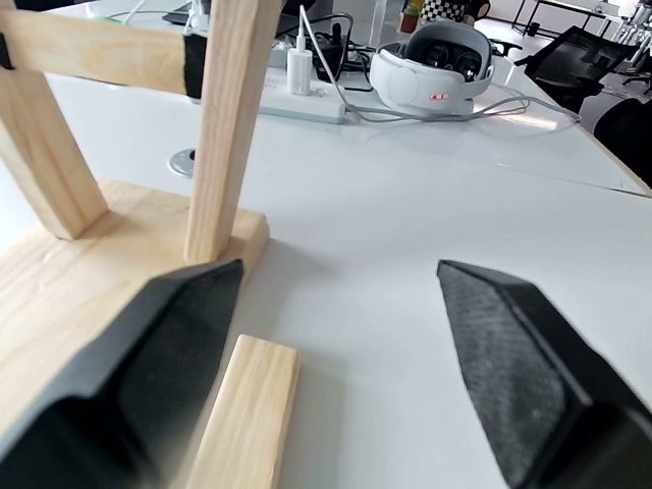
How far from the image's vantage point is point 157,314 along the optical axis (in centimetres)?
6.2

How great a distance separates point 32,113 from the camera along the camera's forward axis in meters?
0.163

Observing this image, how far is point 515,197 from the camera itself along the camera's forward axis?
36.3 cm

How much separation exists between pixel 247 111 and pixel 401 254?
0.172 meters

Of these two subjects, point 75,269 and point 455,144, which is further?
point 455,144

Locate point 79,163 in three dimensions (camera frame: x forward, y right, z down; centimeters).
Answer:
(19.2, -15.7, -5.9)

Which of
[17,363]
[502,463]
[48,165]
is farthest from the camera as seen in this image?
[48,165]

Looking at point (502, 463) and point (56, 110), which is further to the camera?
point (56, 110)

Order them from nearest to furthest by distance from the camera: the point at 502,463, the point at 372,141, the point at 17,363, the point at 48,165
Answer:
the point at 502,463 → the point at 17,363 → the point at 48,165 → the point at 372,141

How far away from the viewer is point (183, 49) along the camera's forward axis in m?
0.136

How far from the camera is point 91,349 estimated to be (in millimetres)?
55

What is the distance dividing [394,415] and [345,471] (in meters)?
0.039

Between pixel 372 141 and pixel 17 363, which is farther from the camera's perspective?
pixel 372 141

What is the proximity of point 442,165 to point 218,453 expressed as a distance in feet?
1.252

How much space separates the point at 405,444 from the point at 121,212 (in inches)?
9.32

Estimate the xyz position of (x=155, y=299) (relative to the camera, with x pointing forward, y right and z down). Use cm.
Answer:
(6.6, -3.8, 0.9)

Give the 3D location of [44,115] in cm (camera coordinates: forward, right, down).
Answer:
(16.9, -15.9, -7.9)

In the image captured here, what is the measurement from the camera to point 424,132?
466mm

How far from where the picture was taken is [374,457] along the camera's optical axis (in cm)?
15.8

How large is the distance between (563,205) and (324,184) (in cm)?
28.2

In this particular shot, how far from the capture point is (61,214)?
188 millimetres

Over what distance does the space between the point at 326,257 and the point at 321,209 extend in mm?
64

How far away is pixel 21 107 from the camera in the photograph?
158 mm
